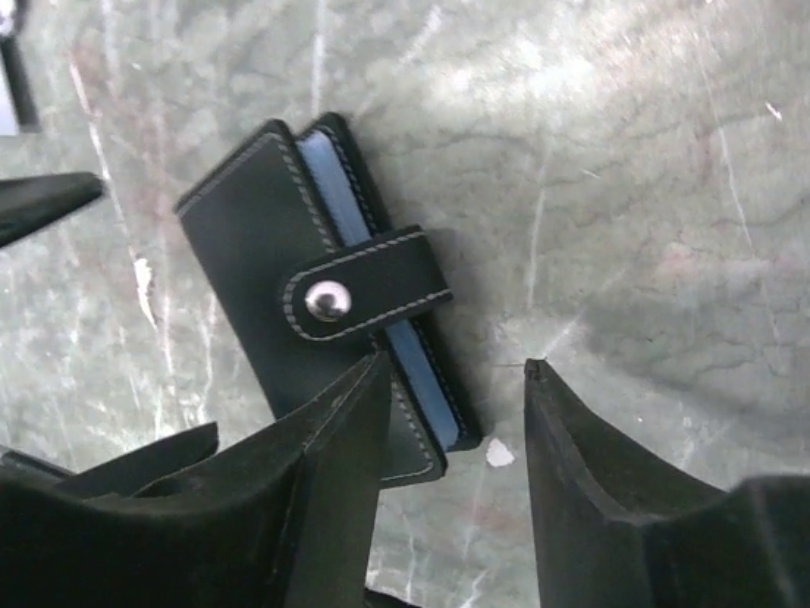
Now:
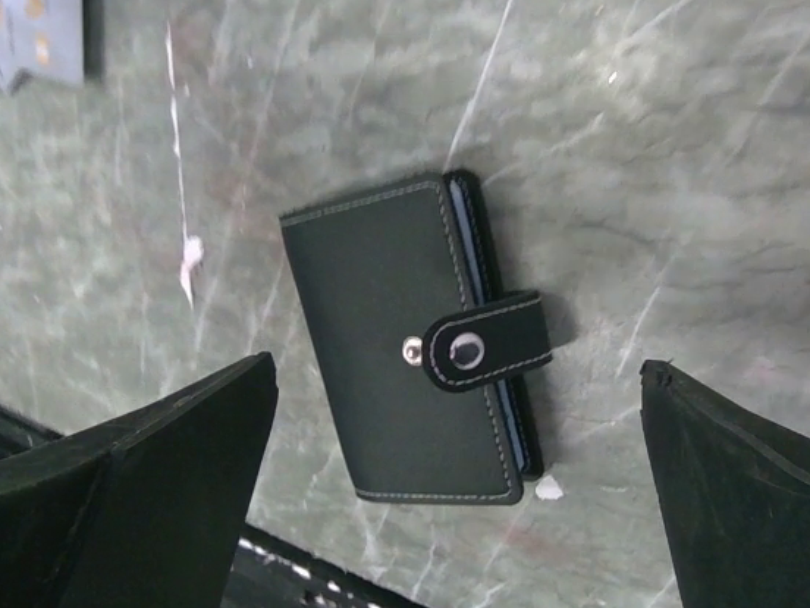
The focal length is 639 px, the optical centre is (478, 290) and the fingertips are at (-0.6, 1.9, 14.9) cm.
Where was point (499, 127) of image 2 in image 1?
[349, 56]
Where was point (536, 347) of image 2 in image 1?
[422, 288]
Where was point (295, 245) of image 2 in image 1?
[192, 235]
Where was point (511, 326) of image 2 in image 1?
[381, 268]
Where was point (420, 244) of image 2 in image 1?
[286, 202]
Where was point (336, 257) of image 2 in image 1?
[223, 236]
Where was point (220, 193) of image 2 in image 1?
[148, 207]
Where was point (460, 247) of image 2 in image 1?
[315, 194]
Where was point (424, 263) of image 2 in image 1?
[288, 220]
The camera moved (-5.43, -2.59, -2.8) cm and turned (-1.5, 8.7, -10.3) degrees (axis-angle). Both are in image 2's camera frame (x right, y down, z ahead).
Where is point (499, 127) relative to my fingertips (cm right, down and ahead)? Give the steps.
Match in image 1: (349, 56)
Lens distortion: small
Corrected for the turn = (349, 56) rotated by (1.5, -8.7, 10.3) degrees = (291, -2)
Shift in x = 291 − 499 = -208 px
Pixels from centre = 291 − 478 = -187 px
Depth = (focal length × move right − pixels from centre × move ahead) ÷ shift = (639 × (-5.43) − (-187) × (-2.8)) ÷ (-208) = (-3469.77 − 523.6) ÷ (-208) = -3993.37 ÷ (-208) = 19.2 cm
Right of the camera = (x − centre x) × depth ÷ focal length = (499 − 478) × 19.2 ÷ 639 = 0.6 cm
Down from the camera = (y − centre y) × depth ÷ focal length = (127 − 290) × 19.2 ÷ 639 = -4.9 cm
From the fingertips = (right, down, depth) − fingertips = (0.6, -4.9, 19.2) − (-0.6, 1.9, 14.9) = (1.2, -6.8, 4.3) cm
Between the fingers? no
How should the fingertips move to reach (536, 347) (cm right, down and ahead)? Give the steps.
Match in image 1: (422, 288)
Lens distortion: small
Corrected for the turn = (422, 288) rotated by (1.5, -8.7, 10.3) degrees = (325, 252)
Shift in x = 325 − 536 = -211 px
Pixels from centre = 325 − 478 = -153 px
Depth = (focal length × move right − pixels from centre × move ahead) ÷ shift = (639 × (-5.43) − (-153) × (-2.8)) ÷ (-211) = (-3469.77 − 428.4) ÷ (-211) = -3898.17 ÷ (-211) = 18.5 cm
Right of the camera = (x − centre x) × depth ÷ focal length = (536 − 478) × 18.5 ÷ 639 = 1.7 cm
Down from the camera = (y − centre y) × depth ÷ focal length = (347 − 290) × 18.5 ÷ 639 = 1.7 cm
From the fingertips = (right, down, depth) − fingertips = (1.7, 1.7, 18.5) − (-0.6, 1.9, 14.9) = (2.3, -0.2, 3.6) cm
Between the fingers? no
